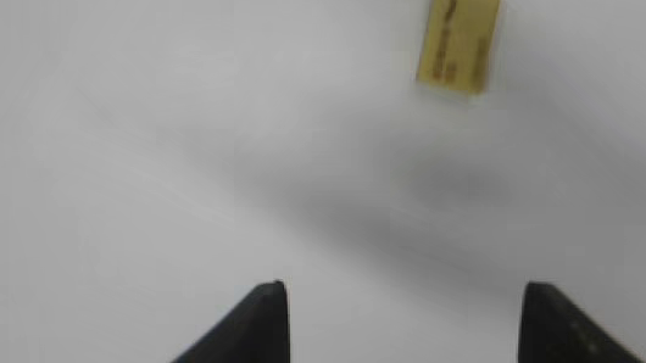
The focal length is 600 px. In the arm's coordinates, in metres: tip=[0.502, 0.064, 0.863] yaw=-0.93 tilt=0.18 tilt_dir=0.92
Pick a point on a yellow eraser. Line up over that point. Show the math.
Yellow eraser: at (464, 11)
Spot straight below the gripper: (410, 211)
Error right in the image: about 0.015 m
Error up in the image: about 0.066 m
Image right, in the arm's axes = (cos(yaw), sin(yaw)) = (cos(-0.93), sin(-0.93)) = (0.598, -0.802)
Image up, in the arm's axes = (-sin(yaw), cos(yaw)) = (0.802, 0.598)
Move = error right * image right + error up * image up = 0.015 * (0.598, -0.802) + 0.066 * (0.802, 0.598) = (0.062, 0.027) m
Target = tip + move = (0.502, 0.064) + (0.062, 0.027) = (0.564, 0.091) m
Length of the move = sqrt(0.062^2 + 0.027^2) = 0.068 m
Lined up before moving (within 0.02 m)? 0.068 >= 0.02, so no
